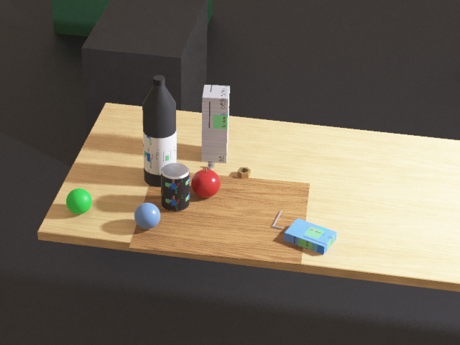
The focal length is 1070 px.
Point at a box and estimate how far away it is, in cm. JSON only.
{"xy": [310, 236], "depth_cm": 267.8}
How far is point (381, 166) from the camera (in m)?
3.000
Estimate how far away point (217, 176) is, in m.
2.829
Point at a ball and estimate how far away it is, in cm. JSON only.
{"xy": [79, 200], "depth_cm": 273.3}
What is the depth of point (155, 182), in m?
2.878
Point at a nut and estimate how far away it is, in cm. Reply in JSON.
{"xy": [244, 172], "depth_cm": 292.3}
